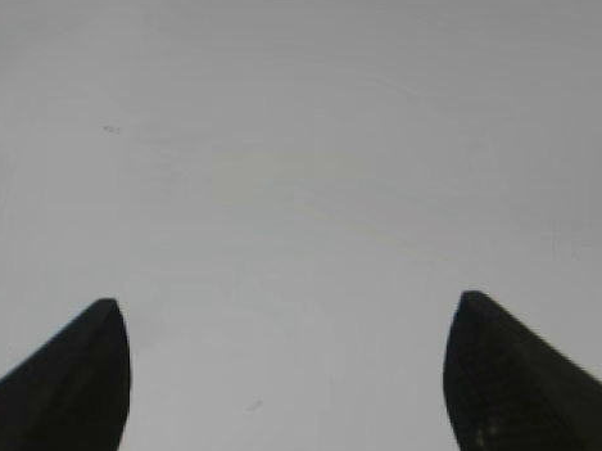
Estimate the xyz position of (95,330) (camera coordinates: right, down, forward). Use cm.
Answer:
(-3.3, 1.7, 10.2)

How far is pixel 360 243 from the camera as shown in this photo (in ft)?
1.24

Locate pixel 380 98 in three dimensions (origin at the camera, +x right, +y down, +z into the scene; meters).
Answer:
(0.057, -0.092, 0.453)

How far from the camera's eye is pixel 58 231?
0.39 meters

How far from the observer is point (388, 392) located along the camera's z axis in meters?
0.33

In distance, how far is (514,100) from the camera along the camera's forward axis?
449mm

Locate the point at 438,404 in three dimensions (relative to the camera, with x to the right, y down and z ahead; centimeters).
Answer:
(7.0, 9.0, 32.2)

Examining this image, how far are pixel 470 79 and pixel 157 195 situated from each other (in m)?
0.24

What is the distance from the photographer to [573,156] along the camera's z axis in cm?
41.8

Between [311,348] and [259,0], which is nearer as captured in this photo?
[311,348]

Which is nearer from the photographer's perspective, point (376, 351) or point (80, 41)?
point (376, 351)

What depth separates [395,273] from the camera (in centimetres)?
36.7

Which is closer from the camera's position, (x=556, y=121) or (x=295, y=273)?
(x=295, y=273)

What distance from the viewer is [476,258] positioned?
0.37 metres

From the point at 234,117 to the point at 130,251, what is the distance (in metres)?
0.12

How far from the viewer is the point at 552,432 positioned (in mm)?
82

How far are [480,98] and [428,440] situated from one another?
24.9cm

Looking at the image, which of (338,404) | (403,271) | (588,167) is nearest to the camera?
(338,404)

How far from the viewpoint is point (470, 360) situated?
0.356ft

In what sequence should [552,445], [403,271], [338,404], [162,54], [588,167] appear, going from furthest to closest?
[162,54], [588,167], [403,271], [338,404], [552,445]

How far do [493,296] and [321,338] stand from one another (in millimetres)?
101

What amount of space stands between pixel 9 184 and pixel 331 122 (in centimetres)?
21.7

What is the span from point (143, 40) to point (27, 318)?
24.4 centimetres
